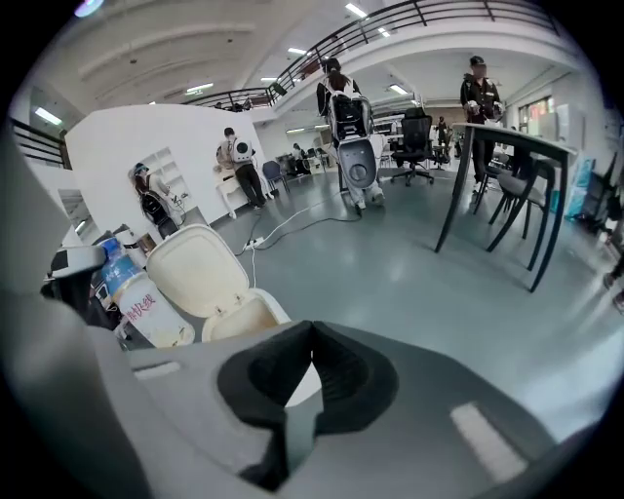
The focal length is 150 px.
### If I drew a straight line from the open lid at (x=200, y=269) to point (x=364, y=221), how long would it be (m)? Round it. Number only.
1.3

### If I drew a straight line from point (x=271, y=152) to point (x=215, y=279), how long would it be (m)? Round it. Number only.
6.8

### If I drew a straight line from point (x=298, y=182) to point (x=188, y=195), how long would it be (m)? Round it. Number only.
2.9

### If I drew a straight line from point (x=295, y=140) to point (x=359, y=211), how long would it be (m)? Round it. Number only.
6.8

